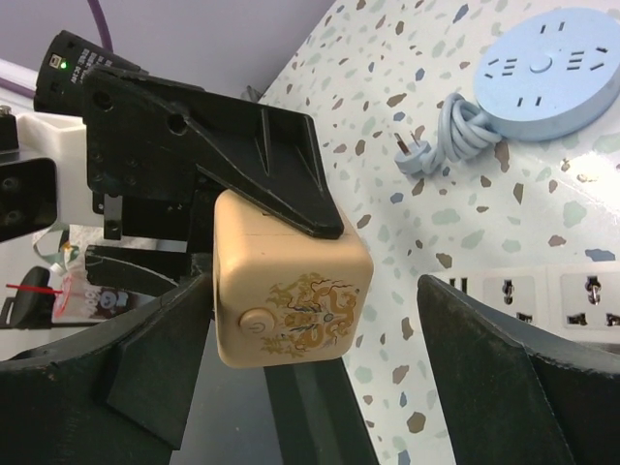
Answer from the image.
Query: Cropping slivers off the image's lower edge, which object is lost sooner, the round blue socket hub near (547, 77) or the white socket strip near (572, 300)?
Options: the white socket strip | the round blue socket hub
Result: the white socket strip
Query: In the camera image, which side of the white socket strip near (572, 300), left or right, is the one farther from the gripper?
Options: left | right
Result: right
